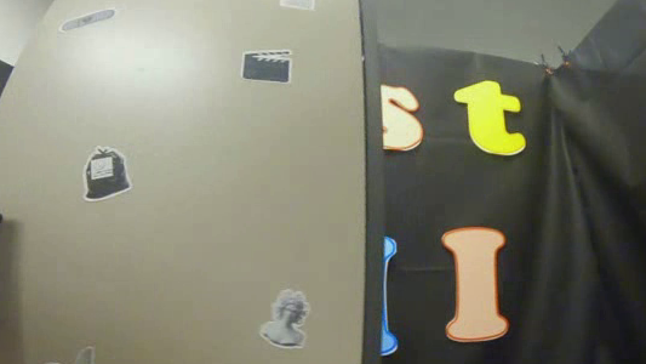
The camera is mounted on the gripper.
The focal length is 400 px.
the spot at pixel (316, 358) distance from the sticker-covered door at (188, 259) ... 14cm
the sticker-covered door at (188, 259) camera distance ... 28cm
depth reading for the spot at pixel (457, 100) ... 103cm
Euclidean distance the spot at pixel (506, 211) to the spot at pixel (457, 100) ... 37cm
